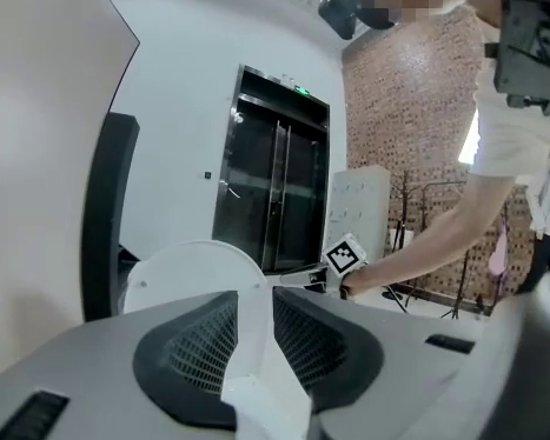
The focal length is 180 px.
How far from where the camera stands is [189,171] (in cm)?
203.4

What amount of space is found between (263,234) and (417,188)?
2433mm

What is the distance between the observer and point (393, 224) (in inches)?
101.08

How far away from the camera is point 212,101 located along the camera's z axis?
6.838 feet

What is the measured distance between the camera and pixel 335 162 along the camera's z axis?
3269 millimetres

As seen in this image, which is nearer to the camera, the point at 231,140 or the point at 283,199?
the point at 231,140

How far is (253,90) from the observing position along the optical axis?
2458 millimetres

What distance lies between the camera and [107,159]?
60.0cm

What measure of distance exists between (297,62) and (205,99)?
2146 mm

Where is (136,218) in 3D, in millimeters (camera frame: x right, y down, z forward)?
(-1641, 9, 1750)

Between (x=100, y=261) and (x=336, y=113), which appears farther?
(x=336, y=113)

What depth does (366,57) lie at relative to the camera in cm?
278.2

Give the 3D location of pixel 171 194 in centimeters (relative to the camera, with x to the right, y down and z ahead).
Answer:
(-126.9, -29.8, 194.8)

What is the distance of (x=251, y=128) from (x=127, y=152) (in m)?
2.214

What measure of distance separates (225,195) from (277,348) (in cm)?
191.3

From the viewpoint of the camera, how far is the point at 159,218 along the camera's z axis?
1.896 metres

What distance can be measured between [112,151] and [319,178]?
3119 millimetres

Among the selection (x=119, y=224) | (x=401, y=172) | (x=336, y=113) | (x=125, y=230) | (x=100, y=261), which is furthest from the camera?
(x=336, y=113)

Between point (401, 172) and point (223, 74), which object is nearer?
point (223, 74)

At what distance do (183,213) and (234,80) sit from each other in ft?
7.074

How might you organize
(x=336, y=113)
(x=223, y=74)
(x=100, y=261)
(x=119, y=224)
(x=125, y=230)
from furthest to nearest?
(x=336, y=113), (x=223, y=74), (x=125, y=230), (x=119, y=224), (x=100, y=261)

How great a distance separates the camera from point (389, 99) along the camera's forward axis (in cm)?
254.2

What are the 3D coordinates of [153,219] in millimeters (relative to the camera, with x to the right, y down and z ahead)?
(-1456, 17, 1862)
